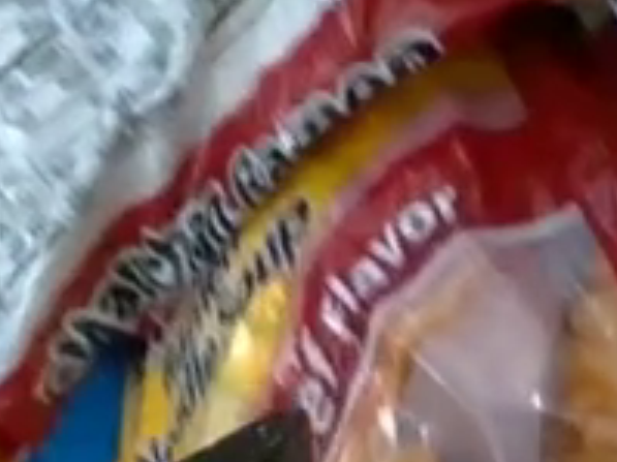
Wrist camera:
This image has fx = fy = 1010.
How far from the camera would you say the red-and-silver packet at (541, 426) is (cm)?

11.8 cm

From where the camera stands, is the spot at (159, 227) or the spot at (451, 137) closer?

the spot at (451, 137)

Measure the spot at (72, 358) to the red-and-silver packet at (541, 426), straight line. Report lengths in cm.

8.1 cm

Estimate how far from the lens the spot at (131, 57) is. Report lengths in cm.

14.5 cm

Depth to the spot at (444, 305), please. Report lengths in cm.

12.2 cm

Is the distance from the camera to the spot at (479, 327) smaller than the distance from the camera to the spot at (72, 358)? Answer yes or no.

yes

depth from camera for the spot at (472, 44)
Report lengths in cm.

12.6 cm

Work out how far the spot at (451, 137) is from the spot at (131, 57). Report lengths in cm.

4.7 cm

